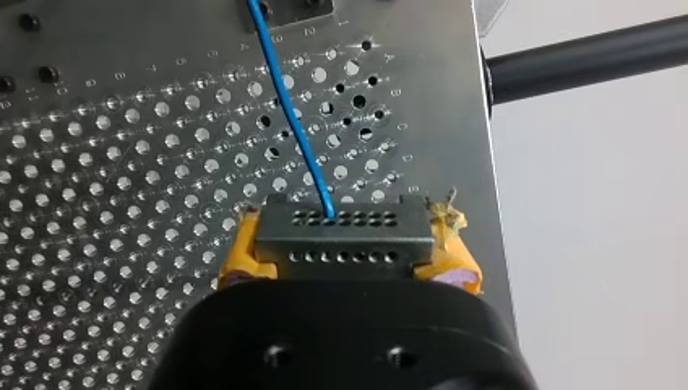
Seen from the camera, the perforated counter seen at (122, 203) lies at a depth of 12.7in.
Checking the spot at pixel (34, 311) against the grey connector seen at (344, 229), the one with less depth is the grey connector seen at (344, 229).
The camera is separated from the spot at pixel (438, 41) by 11.0in.
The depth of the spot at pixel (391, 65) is 11.2in.
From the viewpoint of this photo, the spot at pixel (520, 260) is 13.4in away.
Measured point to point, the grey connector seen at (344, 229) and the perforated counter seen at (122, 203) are 9.9in apart.
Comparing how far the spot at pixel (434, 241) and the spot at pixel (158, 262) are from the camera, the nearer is the spot at pixel (434, 241).
